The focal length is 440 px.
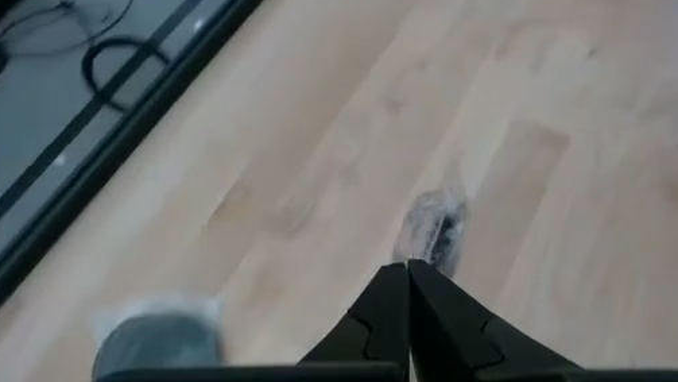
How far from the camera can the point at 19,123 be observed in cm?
171.7

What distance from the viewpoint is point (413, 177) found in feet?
1.17

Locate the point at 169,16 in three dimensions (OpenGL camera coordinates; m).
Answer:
(-0.699, 0.718, -1.848)

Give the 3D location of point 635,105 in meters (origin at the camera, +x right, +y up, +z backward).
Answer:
(0.249, 0.071, -0.350)

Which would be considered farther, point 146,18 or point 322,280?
point 146,18

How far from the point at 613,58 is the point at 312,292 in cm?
33.2

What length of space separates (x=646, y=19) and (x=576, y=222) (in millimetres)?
222

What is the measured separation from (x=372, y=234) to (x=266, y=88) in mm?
186

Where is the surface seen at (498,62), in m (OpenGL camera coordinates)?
(0.147, 0.118, -0.395)

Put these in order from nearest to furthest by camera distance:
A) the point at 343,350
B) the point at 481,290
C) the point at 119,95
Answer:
1. the point at 343,350
2. the point at 481,290
3. the point at 119,95

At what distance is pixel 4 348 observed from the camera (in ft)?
1.16

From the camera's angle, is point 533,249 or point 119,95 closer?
point 533,249

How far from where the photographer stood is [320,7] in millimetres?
467

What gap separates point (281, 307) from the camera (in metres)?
0.33

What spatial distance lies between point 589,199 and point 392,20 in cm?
25.3

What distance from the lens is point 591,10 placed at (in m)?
0.40

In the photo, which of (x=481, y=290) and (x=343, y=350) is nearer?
(x=343, y=350)

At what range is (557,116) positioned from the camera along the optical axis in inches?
14.14

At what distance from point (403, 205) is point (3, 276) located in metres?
0.33

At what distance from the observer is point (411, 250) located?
0.33 metres

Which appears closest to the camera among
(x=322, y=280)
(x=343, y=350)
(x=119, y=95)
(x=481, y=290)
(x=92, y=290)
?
(x=343, y=350)

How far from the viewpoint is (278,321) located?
32.4 cm

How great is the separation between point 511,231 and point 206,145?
27.6 centimetres
